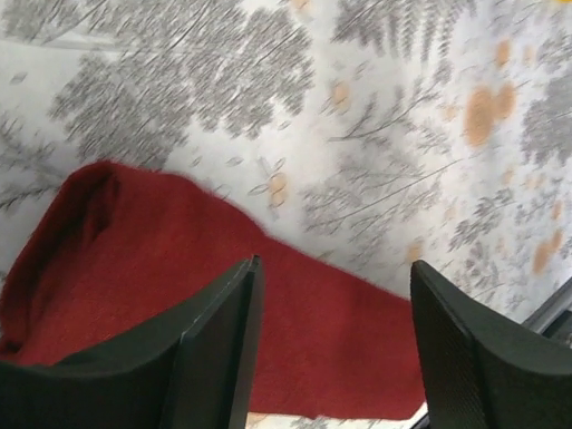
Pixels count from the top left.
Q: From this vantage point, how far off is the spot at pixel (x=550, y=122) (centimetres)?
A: 43.7 centimetres
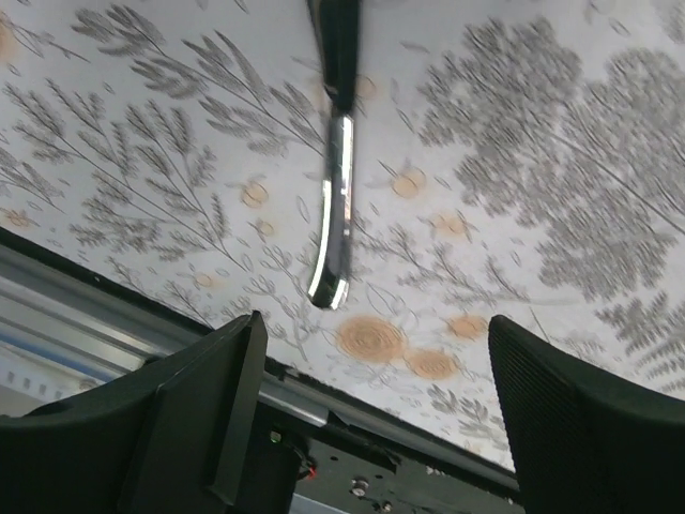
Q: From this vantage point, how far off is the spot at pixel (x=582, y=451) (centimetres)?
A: 7.5 centimetres
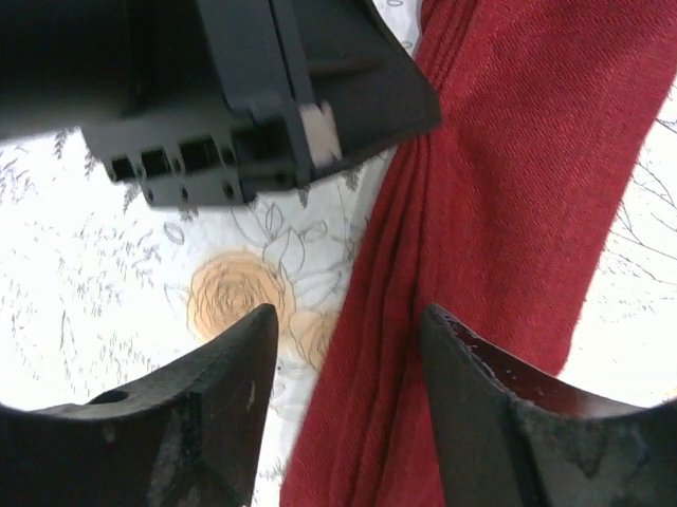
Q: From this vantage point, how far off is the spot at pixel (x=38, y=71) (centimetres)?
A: 7.0 centimetres
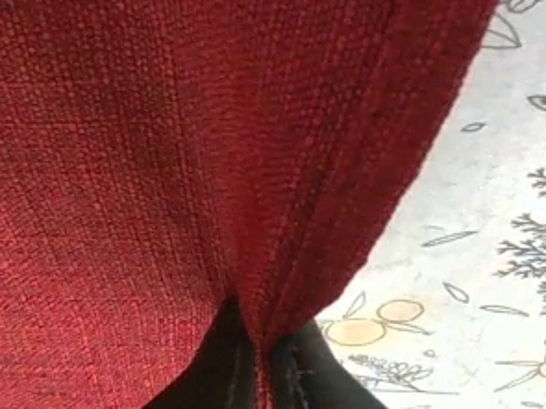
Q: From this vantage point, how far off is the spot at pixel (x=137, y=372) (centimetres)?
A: 16.5 centimetres
